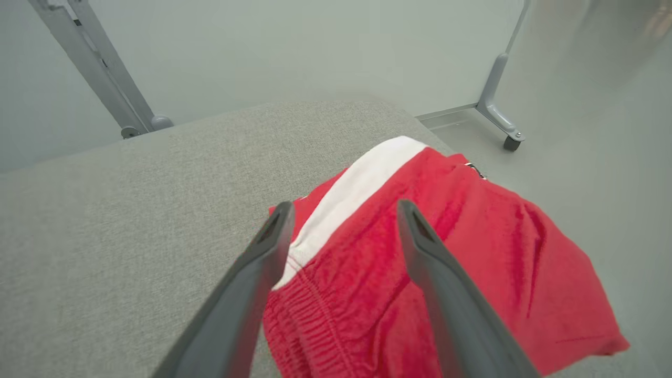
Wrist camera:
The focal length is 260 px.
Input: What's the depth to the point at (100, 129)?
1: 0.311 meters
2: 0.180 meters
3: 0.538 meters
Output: 3: 0.538 meters
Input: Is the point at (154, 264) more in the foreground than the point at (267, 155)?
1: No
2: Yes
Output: 2: Yes
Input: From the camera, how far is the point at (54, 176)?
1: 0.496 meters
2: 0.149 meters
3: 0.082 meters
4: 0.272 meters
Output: 4: 0.272 meters
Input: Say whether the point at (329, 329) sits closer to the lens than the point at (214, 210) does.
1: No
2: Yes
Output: 2: Yes
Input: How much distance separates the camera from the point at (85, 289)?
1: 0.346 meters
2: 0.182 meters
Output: 2: 0.182 meters
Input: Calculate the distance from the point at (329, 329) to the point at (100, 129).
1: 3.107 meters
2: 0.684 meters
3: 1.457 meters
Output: 2: 0.684 meters
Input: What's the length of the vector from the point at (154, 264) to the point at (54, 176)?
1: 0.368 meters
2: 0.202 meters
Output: 2: 0.202 meters
